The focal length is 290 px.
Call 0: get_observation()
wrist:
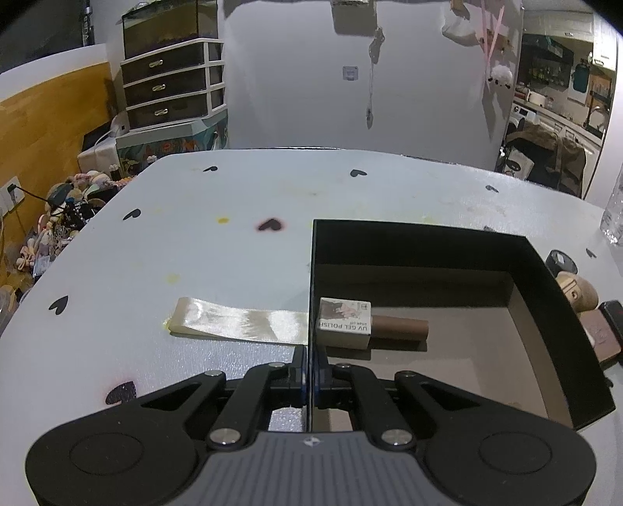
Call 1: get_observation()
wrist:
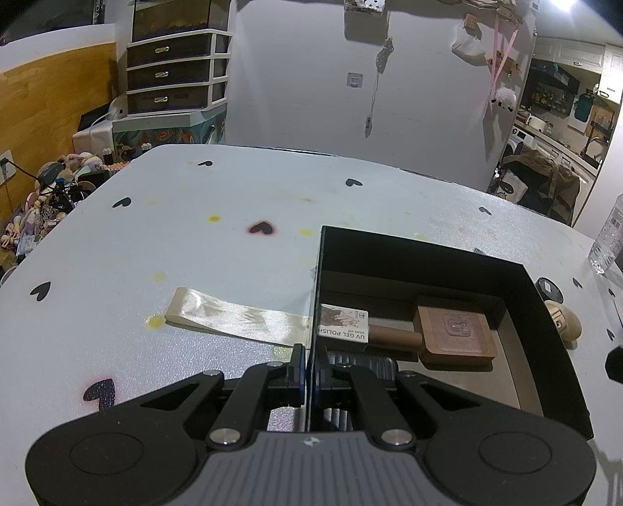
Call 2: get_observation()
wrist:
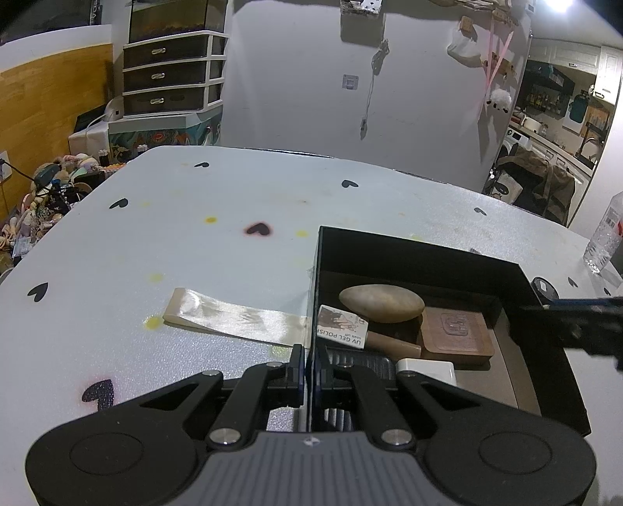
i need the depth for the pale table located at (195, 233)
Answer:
Close to 0.304 m.
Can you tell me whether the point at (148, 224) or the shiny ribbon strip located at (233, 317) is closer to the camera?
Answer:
Pretty sure it's the shiny ribbon strip located at (233, 317).
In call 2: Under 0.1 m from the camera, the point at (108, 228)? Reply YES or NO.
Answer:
NO.
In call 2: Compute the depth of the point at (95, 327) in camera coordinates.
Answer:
Around 0.197 m.
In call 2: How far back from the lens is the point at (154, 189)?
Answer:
0.372 m or so.
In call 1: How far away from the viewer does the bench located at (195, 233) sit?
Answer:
Estimated at 0.302 m.
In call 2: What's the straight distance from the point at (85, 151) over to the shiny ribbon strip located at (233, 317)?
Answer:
It comes to 1.008 m.
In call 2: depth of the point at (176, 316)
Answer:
Roughly 0.215 m from the viewpoint.
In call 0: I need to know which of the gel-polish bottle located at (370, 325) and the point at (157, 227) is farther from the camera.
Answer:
The farther one is the point at (157, 227).
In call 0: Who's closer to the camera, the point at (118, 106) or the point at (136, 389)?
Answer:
The point at (136, 389) is in front.
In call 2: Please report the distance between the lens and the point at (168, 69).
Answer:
Looks like 0.645 m.
